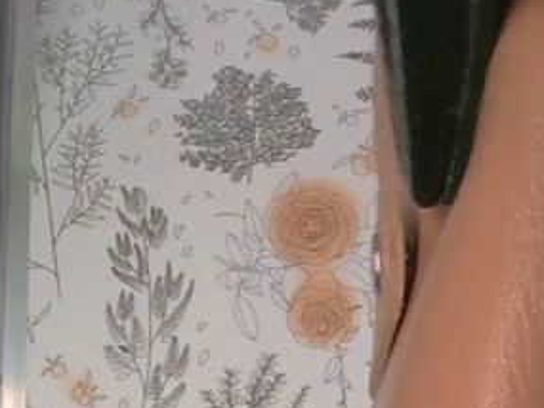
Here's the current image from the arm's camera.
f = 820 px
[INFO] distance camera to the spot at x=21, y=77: 40.0 cm
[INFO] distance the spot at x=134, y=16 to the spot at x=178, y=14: 2.1 cm
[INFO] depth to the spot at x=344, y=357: 33.2 cm
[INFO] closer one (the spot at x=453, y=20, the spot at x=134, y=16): the spot at x=453, y=20
